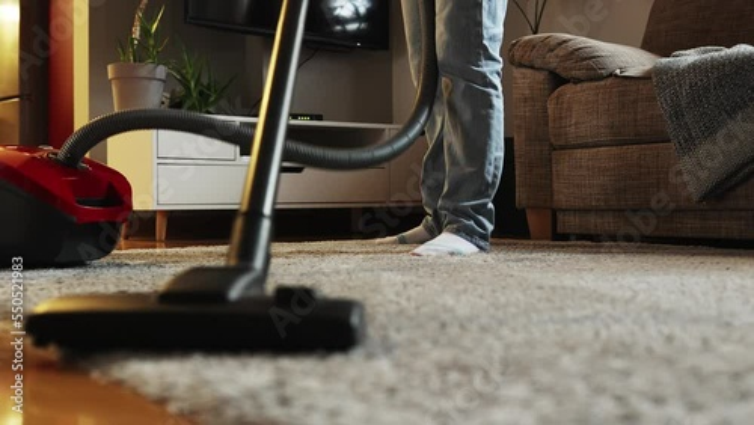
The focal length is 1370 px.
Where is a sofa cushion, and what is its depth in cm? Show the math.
Location: (579, 56)
Edges: (508, 50), (653, 64)
Span in the image = sqrt((653 - 508)**2 + (64 - 50)**2) = 146 px
Actual span ~ 44.1 cm
Depth = focal length * actual span / span in the image = 1370 * 44.1 / 146 = 413.8 cm
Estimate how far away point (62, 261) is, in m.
3.006
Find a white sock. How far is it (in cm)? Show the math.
Location: (447, 246)
Edges: (412, 252), (474, 244)
Span in the image = sqrt((474 - 412)**2 + (252 - 244)**2) = 63 px
Actual span ~ 15.0 cm
Depth = focal length * actual span / span in the image = 1370 * 15.0 / 63 = 326.2 cm
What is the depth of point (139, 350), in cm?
204.9
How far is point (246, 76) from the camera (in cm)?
605.6
